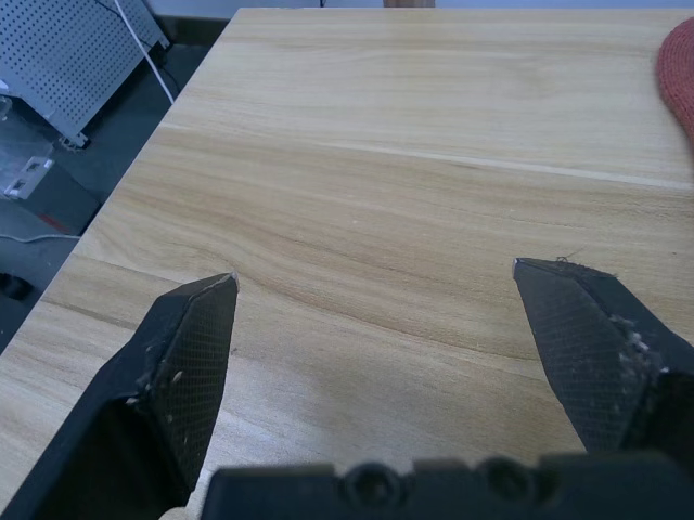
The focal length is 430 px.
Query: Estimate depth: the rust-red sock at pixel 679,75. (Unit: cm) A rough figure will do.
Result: Around 19cm
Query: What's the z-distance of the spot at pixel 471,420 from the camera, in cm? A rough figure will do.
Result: Around 13cm
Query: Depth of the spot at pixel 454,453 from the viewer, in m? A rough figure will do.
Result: Around 0.13m
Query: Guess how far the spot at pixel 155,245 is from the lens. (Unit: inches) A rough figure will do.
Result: Around 8in
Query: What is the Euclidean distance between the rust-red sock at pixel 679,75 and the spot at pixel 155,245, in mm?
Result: Around 254mm
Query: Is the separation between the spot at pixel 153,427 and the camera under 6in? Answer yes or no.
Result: Yes
